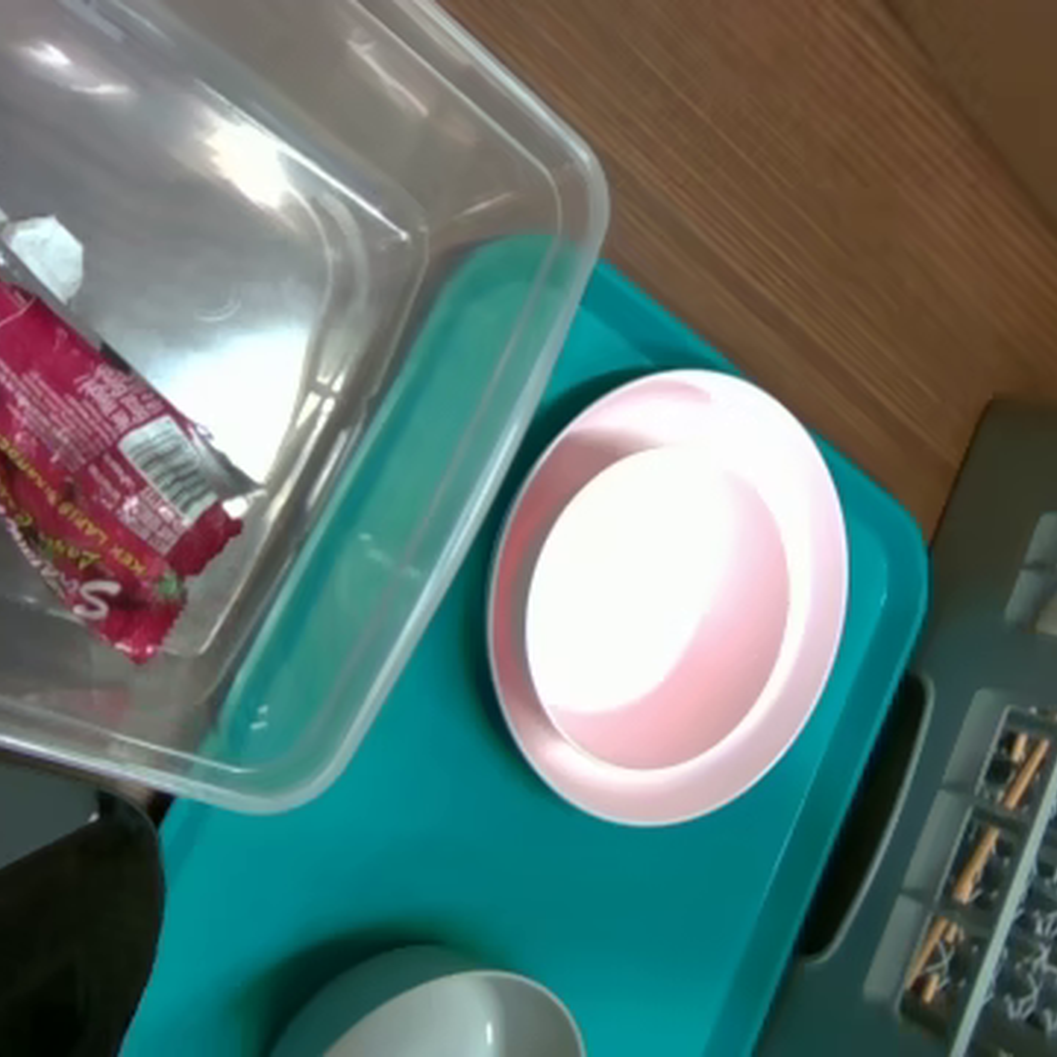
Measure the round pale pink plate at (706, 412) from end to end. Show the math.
True size ≈ 18.4 cm
Opposite edges: (667, 374), (667, 823)
Apparent size = 823 − 374 = 449 px
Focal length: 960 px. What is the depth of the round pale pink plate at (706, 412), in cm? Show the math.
Depth = focal length × true size ÷ apparent size = 960 × 18.4 ÷ 449 = 39.3 cm
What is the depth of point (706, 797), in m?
0.407
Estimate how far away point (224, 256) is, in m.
0.293
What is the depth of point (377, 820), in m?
0.343
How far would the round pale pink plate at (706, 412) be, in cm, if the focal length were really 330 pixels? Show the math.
Depth = focal length × true size ÷ apparent size = 330 × 18.4 ÷ 449 = 13.5 cm
